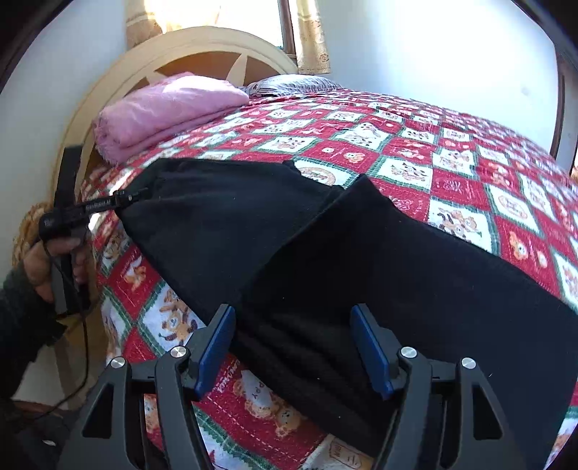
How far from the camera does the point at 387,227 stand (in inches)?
5.47

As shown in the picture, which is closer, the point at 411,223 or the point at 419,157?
the point at 411,223

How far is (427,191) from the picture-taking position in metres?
0.217

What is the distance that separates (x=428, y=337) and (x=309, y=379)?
2.77 inches

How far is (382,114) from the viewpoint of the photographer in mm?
496

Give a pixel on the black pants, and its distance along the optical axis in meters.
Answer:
[325,253], 0.128 meters

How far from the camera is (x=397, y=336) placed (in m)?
0.105

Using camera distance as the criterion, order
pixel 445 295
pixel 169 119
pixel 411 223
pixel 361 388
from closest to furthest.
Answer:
pixel 361 388
pixel 445 295
pixel 411 223
pixel 169 119

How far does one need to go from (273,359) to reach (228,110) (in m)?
0.855

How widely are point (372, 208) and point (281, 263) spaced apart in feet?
0.228

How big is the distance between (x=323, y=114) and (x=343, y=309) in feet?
1.796

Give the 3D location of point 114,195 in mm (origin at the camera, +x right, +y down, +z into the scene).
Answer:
(-214, -63, 197)

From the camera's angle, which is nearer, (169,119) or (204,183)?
(204,183)

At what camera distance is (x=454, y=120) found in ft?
1.873

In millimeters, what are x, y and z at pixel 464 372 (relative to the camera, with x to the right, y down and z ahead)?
(62, 45, 52)

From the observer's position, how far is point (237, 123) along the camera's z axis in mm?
530

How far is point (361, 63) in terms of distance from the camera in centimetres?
156.0

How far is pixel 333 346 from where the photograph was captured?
0.351ft
